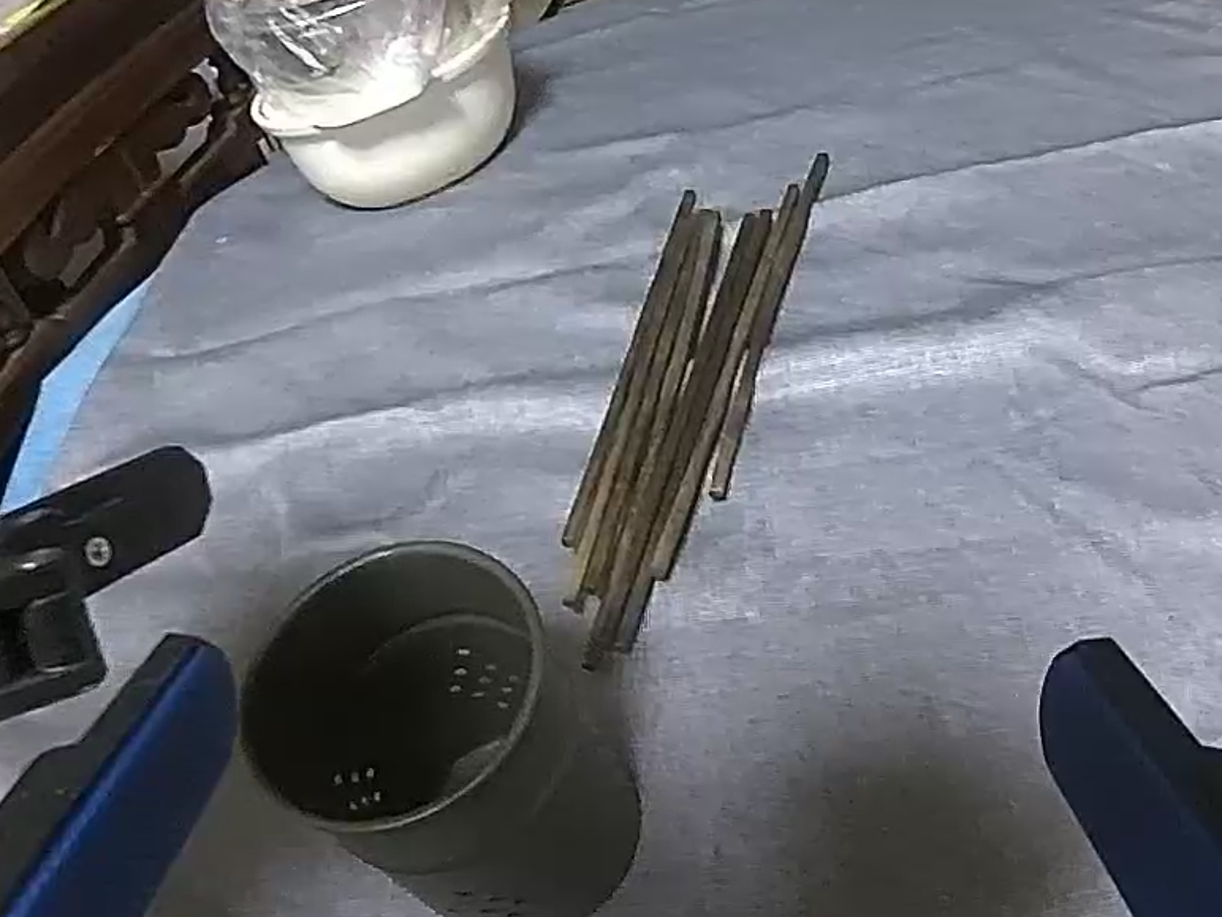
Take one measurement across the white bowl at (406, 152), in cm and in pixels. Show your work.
Physical size ≈ 15.0 cm
Opposite edges: (294, 162), (513, 83)
Size in the image = √((513 - 294)² + (162 - 83)²) = 233 px
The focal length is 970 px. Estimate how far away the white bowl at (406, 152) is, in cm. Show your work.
Depth = focal length × physical size / size in the image = 970 × 15.0 / 233 = 62.4 cm
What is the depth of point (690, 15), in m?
0.73
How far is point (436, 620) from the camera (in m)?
0.24
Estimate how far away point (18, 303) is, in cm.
55.6
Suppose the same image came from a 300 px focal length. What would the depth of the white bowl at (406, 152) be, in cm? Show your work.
Depth = focal length × physical size / size in the image = 300 × 15.0 / 233 = 19.3 cm
